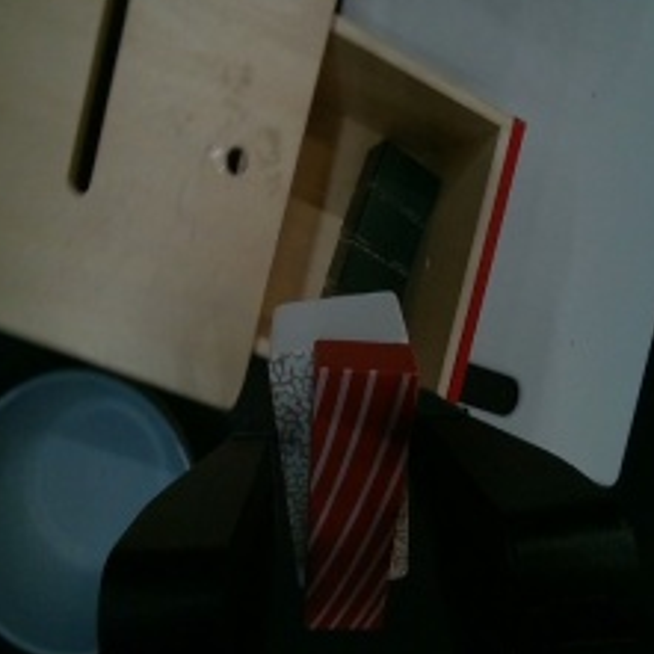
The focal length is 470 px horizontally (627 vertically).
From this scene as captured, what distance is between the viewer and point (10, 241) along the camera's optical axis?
0.18m

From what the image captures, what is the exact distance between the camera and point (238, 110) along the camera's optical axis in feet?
0.63

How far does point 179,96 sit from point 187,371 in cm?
8.5

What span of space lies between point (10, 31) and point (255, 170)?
9.8cm

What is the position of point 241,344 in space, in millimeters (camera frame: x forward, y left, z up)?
(201, 37, -6)

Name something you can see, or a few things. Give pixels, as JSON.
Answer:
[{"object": "pale bowl", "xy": [57, 504]}, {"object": "salmon", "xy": [347, 474]}, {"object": "drawer", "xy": [460, 217]}]

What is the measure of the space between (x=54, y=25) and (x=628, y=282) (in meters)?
0.38

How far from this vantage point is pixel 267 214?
198 mm

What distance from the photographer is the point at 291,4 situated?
7.63 inches

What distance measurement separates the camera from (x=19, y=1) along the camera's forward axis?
6.95 inches

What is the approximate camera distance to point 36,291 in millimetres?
186

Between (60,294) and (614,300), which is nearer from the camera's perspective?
(60,294)

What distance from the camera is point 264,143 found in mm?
196

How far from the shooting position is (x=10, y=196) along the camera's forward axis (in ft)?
0.59

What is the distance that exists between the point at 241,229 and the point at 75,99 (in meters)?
0.07

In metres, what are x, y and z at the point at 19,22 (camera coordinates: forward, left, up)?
(0.177, 0.117, 0.087)
